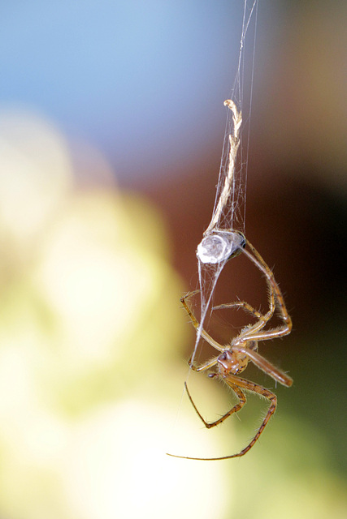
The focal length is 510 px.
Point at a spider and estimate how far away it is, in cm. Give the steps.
Position in the image: (245, 351)
Edges: (224, 458), (260, 255)
Span in the image = √((260 - 224)² + (458 - 255)²) = 206 px
True span ≈ 2.3 cm
Distance from the camera = focal length · true span / span in the image = 510 · 2.3 / 206 = 5.7 cm
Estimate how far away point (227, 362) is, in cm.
5.8
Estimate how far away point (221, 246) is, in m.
0.050
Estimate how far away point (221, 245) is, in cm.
5.0
